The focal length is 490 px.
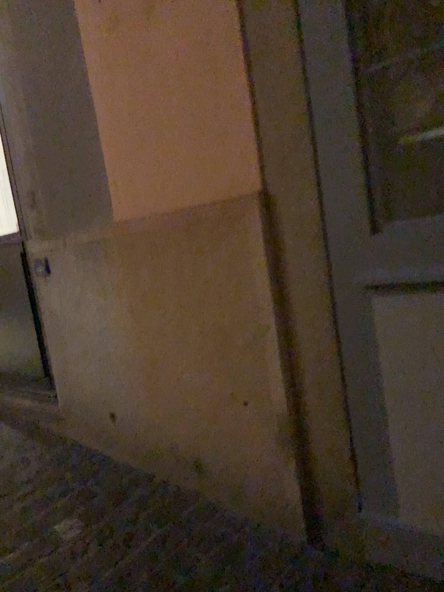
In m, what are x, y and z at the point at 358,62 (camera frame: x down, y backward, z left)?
(-0.57, -1.23, -0.34)

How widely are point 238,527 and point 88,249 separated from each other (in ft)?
3.91

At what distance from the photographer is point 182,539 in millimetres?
1592

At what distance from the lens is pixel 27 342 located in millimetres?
2680

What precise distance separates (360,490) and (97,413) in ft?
4.10

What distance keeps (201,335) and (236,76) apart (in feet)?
2.70

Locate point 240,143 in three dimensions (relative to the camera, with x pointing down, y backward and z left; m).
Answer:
(-0.43, -1.45, -0.06)

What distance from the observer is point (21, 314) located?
262 centimetres

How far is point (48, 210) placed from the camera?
2.20 meters

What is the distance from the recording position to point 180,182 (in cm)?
163

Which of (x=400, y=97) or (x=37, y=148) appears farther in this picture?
(x=37, y=148)

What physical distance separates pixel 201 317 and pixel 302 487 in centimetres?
64

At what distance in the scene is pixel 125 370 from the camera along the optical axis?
201 centimetres

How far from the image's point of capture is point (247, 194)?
4.81ft

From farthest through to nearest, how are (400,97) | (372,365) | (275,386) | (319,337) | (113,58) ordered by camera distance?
1. (113,58)
2. (275,386)
3. (319,337)
4. (372,365)
5. (400,97)

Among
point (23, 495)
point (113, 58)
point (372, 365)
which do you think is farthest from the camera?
point (23, 495)

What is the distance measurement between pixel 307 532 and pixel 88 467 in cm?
96

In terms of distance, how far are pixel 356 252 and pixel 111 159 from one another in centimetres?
101

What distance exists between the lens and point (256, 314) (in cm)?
151

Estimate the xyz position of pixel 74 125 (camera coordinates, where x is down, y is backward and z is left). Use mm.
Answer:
(-651, -1947, 581)

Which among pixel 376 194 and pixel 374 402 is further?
pixel 374 402

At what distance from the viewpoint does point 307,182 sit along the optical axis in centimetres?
135

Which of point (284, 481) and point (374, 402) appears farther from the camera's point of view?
point (284, 481)
